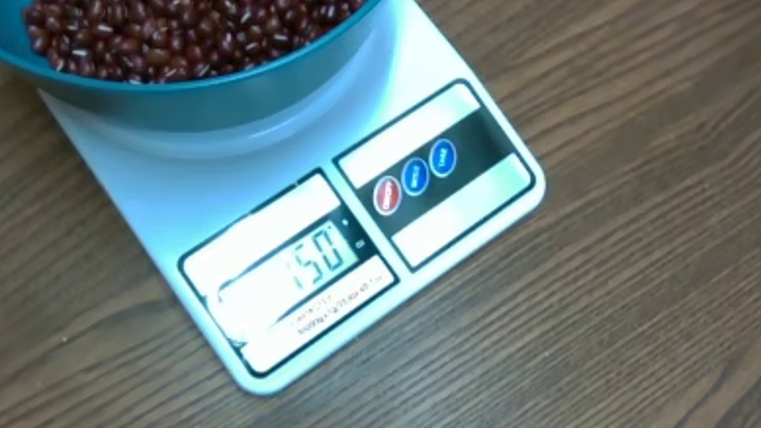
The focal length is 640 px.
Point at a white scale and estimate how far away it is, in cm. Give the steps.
Pixel: (308, 212)
Endpoints: (149, 252), (450, 45)
Size in the image = √((450 − 149)² + (252 − 45)²) = 365 px
Actual size ≈ 15.0 cm
Depth = focal length × actual size / size in the image = 640 × 15.0 / 365 = 26.3 cm
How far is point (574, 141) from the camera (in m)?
0.287
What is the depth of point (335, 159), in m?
0.253
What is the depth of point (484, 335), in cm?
26.3
